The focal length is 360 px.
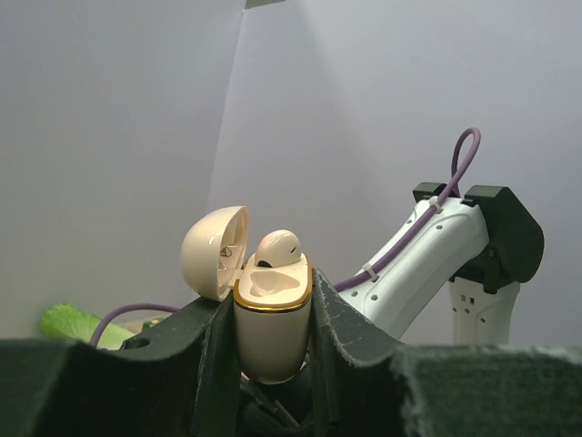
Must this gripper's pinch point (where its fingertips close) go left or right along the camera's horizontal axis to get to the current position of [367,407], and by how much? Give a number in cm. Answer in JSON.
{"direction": "right", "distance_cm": 1.7}

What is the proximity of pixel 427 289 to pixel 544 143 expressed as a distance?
55.2 cm

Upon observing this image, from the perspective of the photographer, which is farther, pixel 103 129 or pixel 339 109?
pixel 339 109

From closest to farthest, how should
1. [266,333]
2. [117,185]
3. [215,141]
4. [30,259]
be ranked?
[266,333]
[30,259]
[117,185]
[215,141]

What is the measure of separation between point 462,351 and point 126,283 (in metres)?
0.944

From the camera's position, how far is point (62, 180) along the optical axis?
0.684 metres

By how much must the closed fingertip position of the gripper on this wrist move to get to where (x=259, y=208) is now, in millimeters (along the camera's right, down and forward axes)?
(-93, -59, 823)

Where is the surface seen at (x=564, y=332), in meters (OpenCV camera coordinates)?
(0.498, 0.207, 0.652)

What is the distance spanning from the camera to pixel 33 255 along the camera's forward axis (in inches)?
26.20

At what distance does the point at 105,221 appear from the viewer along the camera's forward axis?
782 millimetres

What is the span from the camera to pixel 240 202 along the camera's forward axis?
100.2cm

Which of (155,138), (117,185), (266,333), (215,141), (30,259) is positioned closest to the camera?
(266,333)

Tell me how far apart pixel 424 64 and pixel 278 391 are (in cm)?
77.4

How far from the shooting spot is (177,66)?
871 millimetres

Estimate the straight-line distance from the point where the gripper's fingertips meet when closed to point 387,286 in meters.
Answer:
0.179

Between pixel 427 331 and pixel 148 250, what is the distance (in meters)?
0.695

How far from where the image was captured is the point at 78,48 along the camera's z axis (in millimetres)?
666

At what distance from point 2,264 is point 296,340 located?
2.418ft

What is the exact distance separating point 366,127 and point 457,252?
57.4 cm

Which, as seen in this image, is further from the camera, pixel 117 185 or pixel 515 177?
pixel 117 185

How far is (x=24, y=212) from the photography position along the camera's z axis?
2.094 feet

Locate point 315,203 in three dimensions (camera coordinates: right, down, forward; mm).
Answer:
(46, -45, 897)

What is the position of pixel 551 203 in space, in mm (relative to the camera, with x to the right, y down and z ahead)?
(487, -34, 670)

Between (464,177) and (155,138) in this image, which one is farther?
(155,138)

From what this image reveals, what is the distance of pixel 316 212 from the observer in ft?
2.934

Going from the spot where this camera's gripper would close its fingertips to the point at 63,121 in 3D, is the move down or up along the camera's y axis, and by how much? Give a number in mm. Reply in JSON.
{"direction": "up", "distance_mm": 214}

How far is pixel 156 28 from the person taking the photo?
31.56 inches
